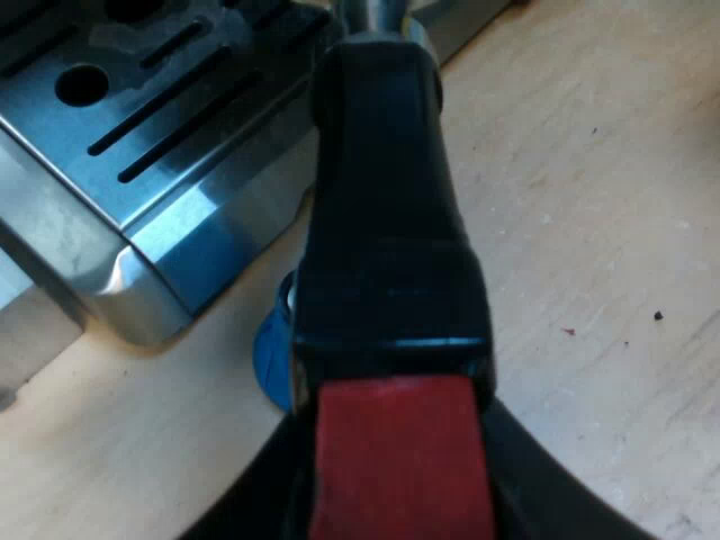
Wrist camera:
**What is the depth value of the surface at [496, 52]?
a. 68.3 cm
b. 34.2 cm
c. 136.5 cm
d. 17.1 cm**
b

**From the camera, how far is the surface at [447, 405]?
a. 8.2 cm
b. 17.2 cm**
a

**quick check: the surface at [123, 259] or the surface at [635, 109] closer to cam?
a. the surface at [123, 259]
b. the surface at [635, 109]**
a

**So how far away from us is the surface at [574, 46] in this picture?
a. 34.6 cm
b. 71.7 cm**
a

